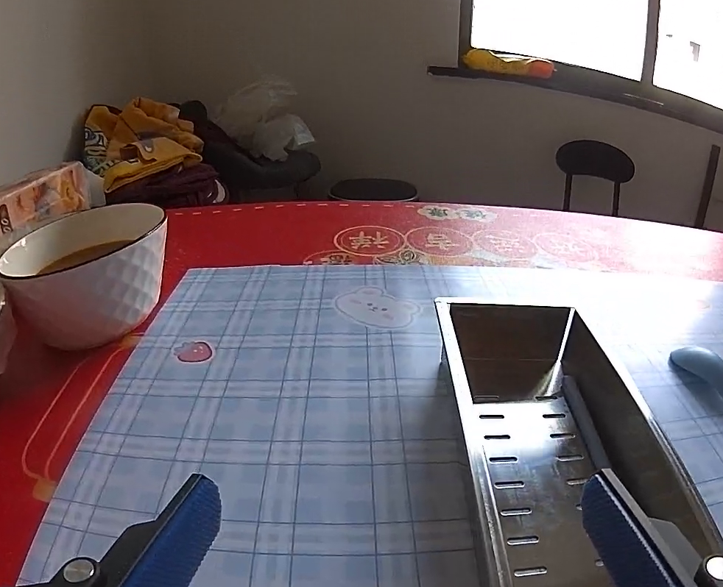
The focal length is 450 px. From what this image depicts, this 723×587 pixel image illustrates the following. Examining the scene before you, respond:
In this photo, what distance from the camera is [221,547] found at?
0.16 metres

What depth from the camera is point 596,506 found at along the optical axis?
0.09m

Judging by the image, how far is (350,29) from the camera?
42.89 inches

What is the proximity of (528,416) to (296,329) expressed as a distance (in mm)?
166

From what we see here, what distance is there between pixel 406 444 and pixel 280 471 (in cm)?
6.4

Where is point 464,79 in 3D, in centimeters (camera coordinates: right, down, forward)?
(27.5, -60.6, 114.8)

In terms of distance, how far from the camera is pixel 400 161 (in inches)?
49.09

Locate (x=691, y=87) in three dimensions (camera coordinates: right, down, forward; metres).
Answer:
(1.186, -0.815, 1.226)

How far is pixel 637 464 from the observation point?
0.563 ft

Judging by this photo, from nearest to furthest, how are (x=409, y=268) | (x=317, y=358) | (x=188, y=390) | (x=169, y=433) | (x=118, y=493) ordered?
(x=118, y=493) → (x=169, y=433) → (x=188, y=390) → (x=317, y=358) → (x=409, y=268)

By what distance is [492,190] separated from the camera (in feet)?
4.21

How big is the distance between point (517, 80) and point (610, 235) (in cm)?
82.9

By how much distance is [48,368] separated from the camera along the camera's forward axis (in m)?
0.27

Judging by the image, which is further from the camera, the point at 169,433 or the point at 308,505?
the point at 169,433

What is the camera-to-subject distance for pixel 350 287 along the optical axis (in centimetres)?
37.1

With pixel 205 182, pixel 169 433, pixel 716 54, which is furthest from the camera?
pixel 716 54

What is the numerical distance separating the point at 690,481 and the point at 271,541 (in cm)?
17.8

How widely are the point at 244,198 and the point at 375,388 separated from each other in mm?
800

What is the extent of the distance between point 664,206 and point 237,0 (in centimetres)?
148.7

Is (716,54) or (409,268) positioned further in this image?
(716,54)

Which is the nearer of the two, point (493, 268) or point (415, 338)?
point (415, 338)

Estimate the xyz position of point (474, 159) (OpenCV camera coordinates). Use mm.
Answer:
(318, -391, 1244)

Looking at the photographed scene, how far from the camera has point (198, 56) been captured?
3.594ft
